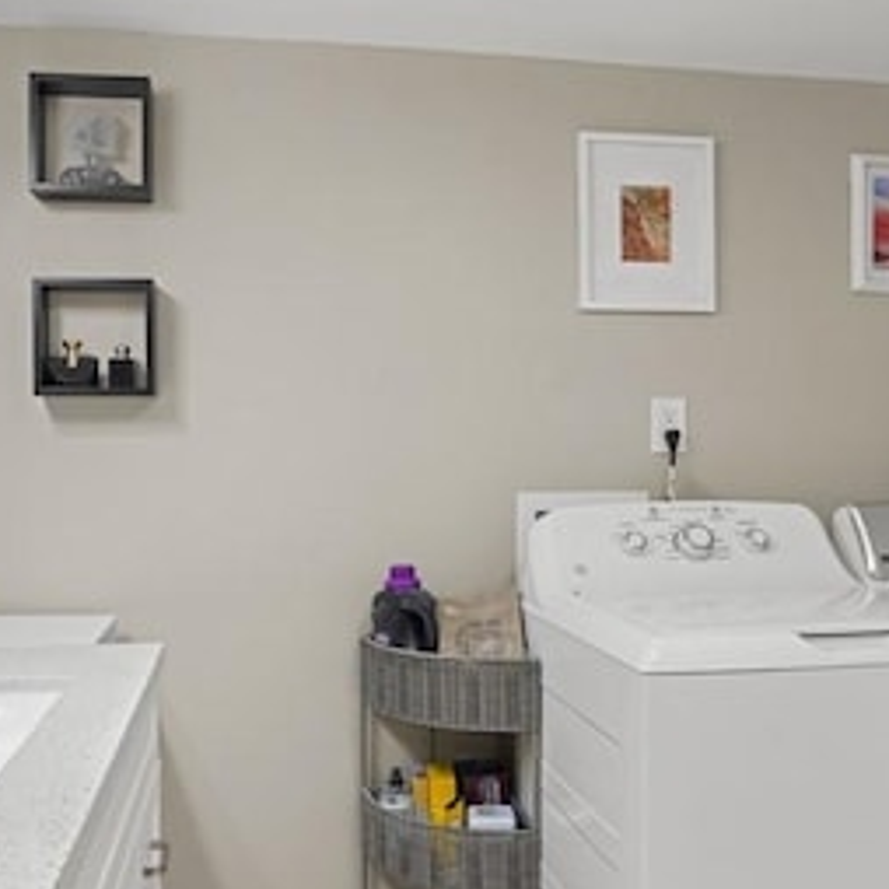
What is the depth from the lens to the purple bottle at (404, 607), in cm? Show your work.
Edge pixels: (404, 563), (404, 649)
Actual size across the view ~ 18.6 cm
Size in the image = 649 - 563 = 86 px
Focal length ~ 980 px
Distance from the camera = focal length * actual size / size in the image = 980 * 18.6 / 86 = 212.0 cm
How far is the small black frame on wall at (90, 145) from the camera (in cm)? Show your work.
Edge pixels: (90, 74), (90, 202)
Actual size across the view ~ 27.8 cm
Size in the image = 202 - 74 = 128 px
Distance from the camera = focal length * actual size / size in the image = 980 * 27.8 / 128 = 212.8 cm
